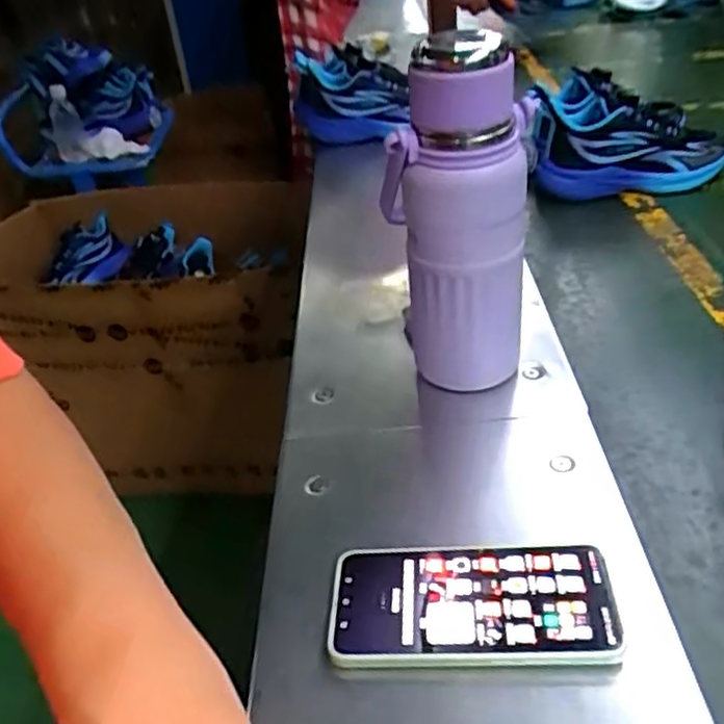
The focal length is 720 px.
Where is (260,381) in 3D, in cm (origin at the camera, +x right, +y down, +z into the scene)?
(-18.3, 3.5, 129.9)

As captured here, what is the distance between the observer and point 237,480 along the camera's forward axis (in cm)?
144.2

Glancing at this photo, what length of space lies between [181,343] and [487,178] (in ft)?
3.015

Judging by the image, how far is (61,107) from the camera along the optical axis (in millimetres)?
1797

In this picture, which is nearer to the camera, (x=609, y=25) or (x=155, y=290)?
(x=155, y=290)

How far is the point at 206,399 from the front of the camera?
1368 millimetres

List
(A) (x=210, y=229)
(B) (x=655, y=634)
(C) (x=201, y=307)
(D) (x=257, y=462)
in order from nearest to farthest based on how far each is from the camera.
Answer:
1. (B) (x=655, y=634)
2. (C) (x=201, y=307)
3. (D) (x=257, y=462)
4. (A) (x=210, y=229)

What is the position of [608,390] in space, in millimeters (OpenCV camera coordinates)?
(208, 24, 610)

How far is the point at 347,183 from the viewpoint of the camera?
3.285 feet

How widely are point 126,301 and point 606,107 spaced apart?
0.861 meters

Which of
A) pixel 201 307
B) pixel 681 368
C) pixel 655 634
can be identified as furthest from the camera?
pixel 201 307

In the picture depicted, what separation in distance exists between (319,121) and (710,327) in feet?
2.377

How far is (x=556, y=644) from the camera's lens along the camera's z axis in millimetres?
384

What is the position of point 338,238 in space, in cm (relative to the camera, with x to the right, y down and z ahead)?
(-3.0, -15.9, 93.3)

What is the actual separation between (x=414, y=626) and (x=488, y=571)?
0.187ft

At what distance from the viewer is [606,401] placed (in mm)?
599

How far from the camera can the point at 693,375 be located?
60.2 centimetres

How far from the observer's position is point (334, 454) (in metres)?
0.556

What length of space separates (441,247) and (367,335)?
20.2cm

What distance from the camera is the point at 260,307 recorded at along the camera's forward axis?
3.919 ft

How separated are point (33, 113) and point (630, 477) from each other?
2.000 metres

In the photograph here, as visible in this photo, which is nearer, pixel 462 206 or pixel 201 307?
pixel 462 206

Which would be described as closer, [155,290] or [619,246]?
[619,246]
